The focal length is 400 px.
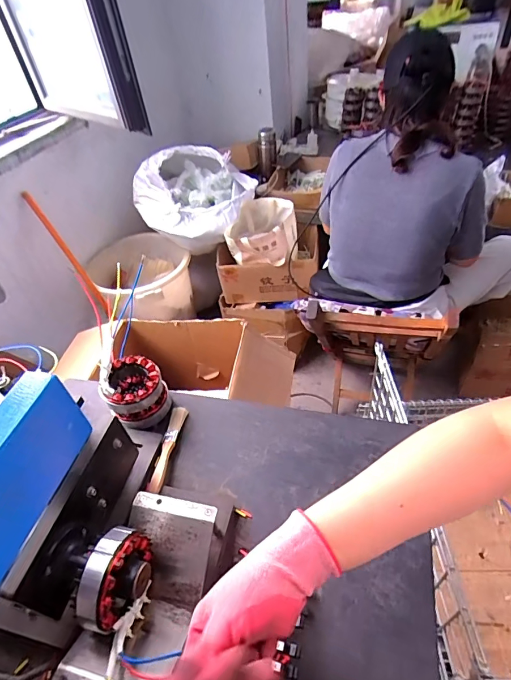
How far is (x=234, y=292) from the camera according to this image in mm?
1499

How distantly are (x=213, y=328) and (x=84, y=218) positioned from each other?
82.0 centimetres

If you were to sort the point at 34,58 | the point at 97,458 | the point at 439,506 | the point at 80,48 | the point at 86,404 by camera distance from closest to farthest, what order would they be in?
the point at 439,506 < the point at 97,458 < the point at 86,404 < the point at 80,48 < the point at 34,58

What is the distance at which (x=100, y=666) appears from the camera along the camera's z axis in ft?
1.168

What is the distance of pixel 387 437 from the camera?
21.93 inches

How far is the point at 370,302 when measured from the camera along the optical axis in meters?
1.087

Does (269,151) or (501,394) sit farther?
(269,151)

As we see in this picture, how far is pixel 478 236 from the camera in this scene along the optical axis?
0.973 metres

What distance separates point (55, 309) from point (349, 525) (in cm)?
134.5

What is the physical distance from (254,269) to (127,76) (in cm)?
66.7

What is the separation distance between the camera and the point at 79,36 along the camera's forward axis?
1.033 metres

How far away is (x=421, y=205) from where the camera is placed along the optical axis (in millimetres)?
910

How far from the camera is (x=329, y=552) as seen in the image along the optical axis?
30.6cm

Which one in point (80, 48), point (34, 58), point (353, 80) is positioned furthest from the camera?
point (353, 80)

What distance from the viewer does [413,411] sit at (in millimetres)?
1079

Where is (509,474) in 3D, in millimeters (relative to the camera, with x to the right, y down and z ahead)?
(196, 104, 307)

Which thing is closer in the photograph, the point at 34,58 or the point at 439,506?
the point at 439,506

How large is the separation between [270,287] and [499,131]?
112.5cm

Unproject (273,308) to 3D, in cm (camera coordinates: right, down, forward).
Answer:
(7.0, -12.2, 151.0)

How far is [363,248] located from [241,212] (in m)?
0.541

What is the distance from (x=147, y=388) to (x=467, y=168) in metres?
0.829

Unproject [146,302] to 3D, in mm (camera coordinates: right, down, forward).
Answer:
(-391, -133, 1425)

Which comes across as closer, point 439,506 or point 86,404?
point 439,506
